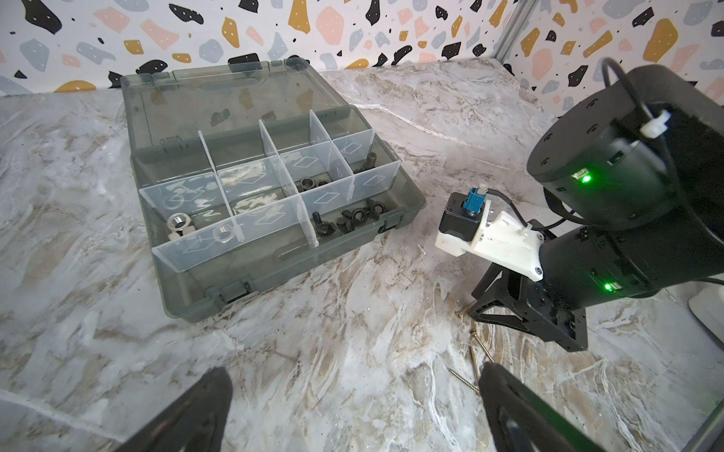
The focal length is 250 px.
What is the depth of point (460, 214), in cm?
22.1
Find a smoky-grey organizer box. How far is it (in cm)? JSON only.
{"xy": [274, 274], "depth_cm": 25.3}
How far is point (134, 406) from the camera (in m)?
0.220
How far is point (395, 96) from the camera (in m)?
0.510
